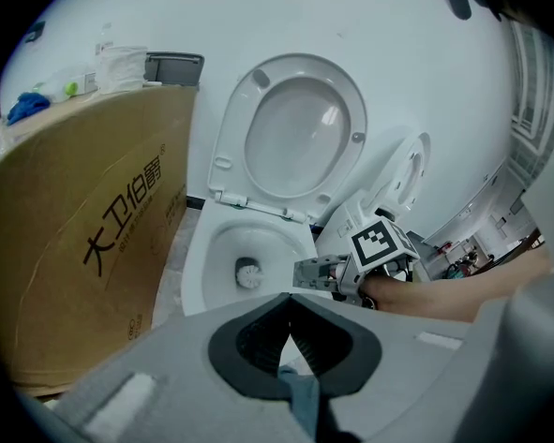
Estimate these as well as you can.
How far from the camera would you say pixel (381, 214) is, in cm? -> approximately 68.0 cm
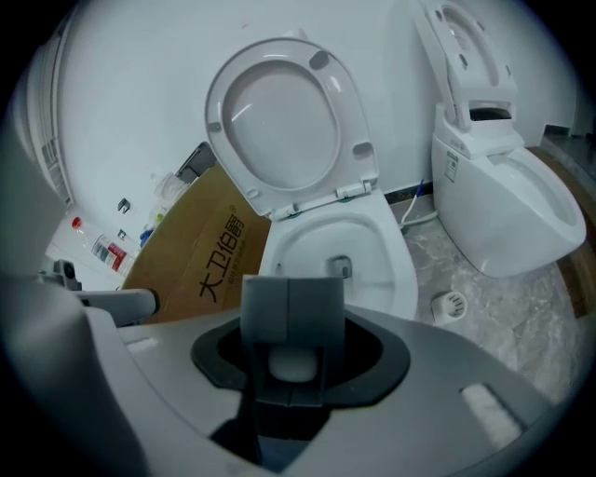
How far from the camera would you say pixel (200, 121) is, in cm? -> approximately 43.9 cm
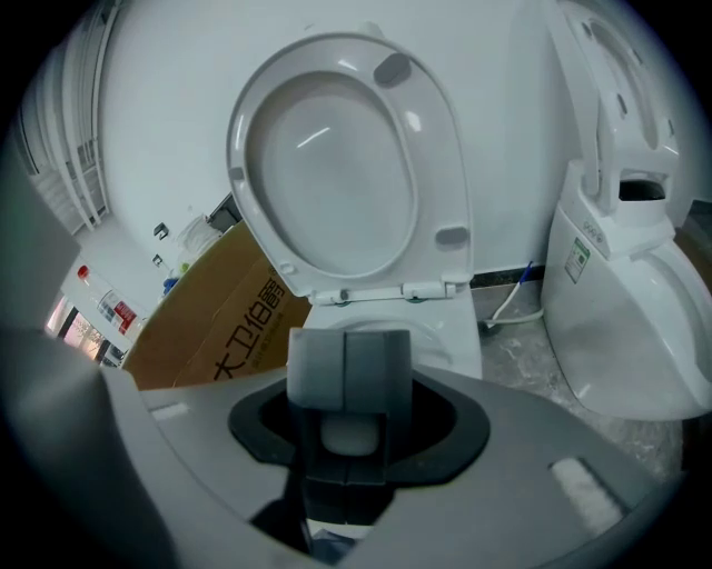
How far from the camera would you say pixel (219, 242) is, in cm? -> approximately 36.7 cm
